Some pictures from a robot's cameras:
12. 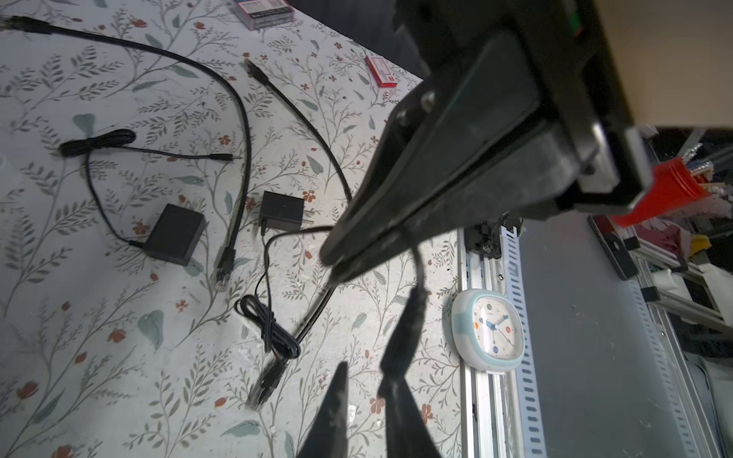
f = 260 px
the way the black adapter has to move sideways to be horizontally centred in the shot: right.
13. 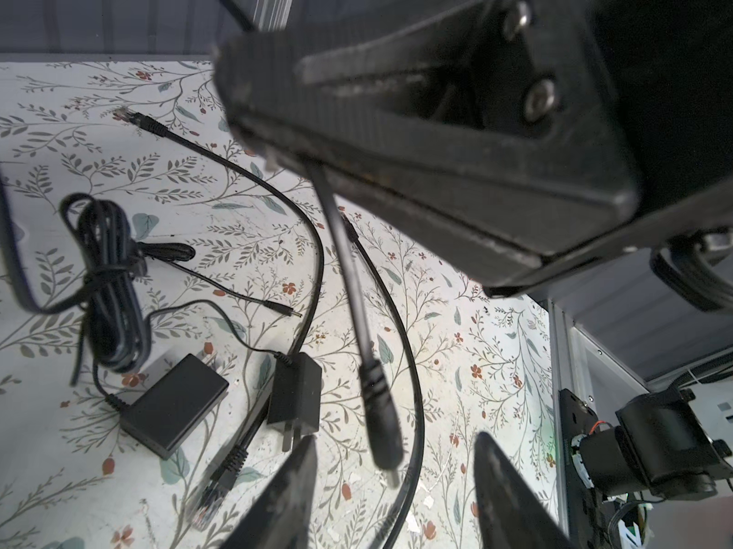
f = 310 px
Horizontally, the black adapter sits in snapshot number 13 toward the left.
